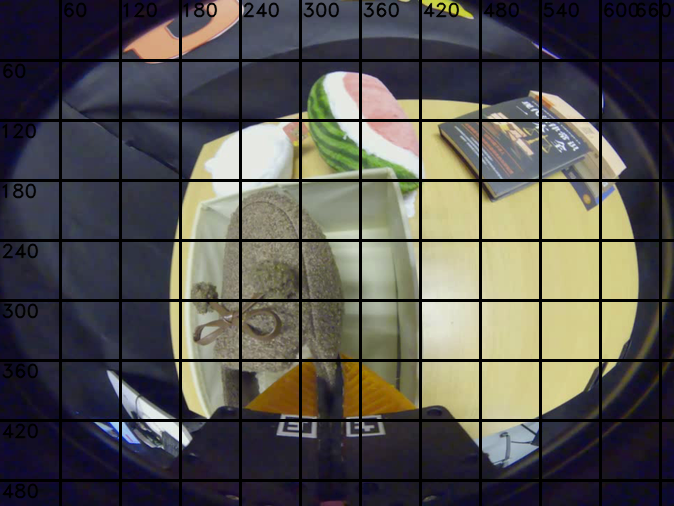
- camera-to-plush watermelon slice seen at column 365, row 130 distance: 236 millimetres
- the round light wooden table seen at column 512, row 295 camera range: 255 millimetres
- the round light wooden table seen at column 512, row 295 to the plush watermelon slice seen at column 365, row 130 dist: 333 millimetres
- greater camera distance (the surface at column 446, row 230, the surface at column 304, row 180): the surface at column 446, row 230
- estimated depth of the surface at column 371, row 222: 294 millimetres
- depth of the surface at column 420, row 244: 313 millimetres
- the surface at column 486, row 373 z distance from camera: 231 millimetres
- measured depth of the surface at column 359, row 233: 326 millimetres
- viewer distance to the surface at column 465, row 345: 256 millimetres
